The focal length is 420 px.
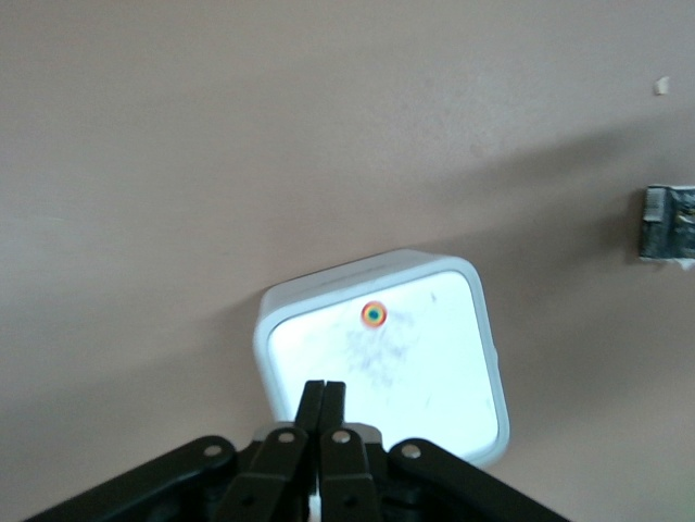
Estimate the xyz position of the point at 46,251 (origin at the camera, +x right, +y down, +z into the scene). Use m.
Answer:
(-0.235, -0.011, 0.322)

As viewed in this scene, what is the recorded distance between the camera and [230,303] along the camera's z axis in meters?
0.355

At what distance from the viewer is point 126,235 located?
332 millimetres

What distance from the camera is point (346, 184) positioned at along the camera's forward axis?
14.20 inches

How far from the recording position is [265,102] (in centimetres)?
33.8

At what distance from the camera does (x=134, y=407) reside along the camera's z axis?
1.152 feet

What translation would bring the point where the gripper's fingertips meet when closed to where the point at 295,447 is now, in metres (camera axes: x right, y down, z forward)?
(-0.005, -0.013, -0.051)

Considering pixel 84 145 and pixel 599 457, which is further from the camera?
pixel 599 457

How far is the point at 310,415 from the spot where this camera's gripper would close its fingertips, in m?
0.033

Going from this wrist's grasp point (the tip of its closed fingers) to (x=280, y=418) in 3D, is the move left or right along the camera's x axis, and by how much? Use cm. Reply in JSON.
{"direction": "left", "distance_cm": 3.2}

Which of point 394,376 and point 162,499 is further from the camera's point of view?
point 394,376

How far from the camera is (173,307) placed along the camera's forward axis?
13.64 inches

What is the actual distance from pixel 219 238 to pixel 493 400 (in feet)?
0.792

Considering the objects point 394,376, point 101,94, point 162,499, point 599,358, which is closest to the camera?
point 162,499

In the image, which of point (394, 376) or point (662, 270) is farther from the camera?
point (662, 270)

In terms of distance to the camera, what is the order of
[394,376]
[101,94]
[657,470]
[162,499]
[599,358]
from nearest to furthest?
[162,499]
[394,376]
[101,94]
[599,358]
[657,470]

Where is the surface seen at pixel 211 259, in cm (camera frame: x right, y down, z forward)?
(-11.5, -0.5, 34.7)

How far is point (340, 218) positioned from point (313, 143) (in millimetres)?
66

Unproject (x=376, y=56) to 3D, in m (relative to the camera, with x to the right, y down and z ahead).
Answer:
(0.021, -0.175, 0.351)

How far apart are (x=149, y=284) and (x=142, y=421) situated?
0.388 ft

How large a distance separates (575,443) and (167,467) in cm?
46.3

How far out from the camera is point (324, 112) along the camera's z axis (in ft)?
1.143

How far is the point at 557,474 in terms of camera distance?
1.456 feet

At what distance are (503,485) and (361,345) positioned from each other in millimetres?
164

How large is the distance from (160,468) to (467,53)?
0.382 metres

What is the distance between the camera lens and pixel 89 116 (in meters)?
0.315

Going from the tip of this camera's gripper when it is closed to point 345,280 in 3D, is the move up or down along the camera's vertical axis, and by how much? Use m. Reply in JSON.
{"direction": "up", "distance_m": 0.053}
